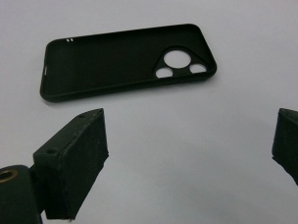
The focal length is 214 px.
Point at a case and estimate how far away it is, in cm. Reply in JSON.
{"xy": [126, 62], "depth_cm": 22.3}
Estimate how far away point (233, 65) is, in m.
0.229
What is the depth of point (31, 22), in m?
0.252
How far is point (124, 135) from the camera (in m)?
0.179
